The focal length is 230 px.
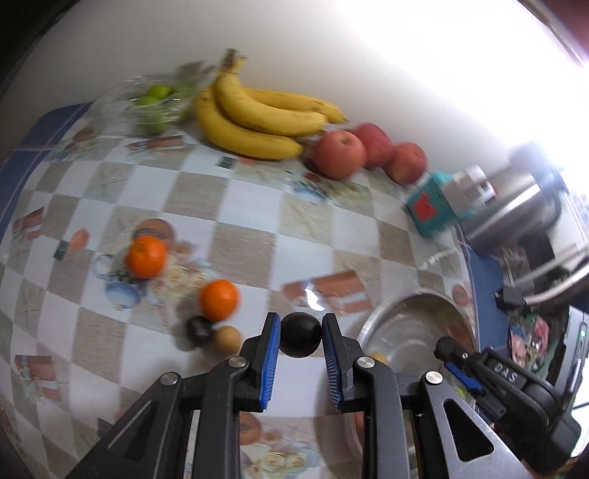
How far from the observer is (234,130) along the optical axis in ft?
0.820

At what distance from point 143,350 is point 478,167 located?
0.432 meters

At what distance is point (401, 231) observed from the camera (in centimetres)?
31.1

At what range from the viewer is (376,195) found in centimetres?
32.4

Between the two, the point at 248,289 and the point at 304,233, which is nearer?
the point at 248,289

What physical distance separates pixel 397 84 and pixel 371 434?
0.447 metres

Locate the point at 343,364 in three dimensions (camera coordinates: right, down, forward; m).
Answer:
(0.016, 0.038, 0.075)

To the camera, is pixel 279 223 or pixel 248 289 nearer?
pixel 248 289

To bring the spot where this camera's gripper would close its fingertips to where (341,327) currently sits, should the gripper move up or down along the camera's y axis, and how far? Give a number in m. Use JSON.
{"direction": "down", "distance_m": 0.036}

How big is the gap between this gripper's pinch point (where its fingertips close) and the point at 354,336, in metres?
0.121

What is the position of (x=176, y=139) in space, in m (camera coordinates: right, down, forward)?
(-0.176, -0.173, 0.259)

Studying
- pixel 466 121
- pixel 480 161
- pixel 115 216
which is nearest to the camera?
pixel 115 216

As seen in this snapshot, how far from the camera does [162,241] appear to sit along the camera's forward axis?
202mm

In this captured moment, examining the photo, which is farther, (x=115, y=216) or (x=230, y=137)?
(x=230, y=137)

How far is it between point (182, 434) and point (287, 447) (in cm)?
16.9

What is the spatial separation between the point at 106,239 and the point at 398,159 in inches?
17.01

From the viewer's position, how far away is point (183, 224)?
0.215 m

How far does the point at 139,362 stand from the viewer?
0.151 metres

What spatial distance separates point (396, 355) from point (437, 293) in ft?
0.305

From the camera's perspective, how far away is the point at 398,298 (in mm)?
221

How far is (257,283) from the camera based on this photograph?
0.217 meters

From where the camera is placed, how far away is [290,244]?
24.3 cm

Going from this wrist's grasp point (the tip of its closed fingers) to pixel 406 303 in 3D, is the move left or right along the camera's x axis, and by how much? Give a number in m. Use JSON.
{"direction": "right", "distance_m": 0.126}

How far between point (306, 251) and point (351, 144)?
15.7 cm

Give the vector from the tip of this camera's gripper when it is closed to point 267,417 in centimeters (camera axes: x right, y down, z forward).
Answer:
(-2.8, 10.9, 3.8)

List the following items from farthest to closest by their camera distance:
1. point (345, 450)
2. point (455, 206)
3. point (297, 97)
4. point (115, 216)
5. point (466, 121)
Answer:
point (466, 121) > point (297, 97) > point (455, 206) > point (115, 216) > point (345, 450)

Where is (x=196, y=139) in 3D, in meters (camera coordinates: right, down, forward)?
(-0.147, -0.172, 0.268)
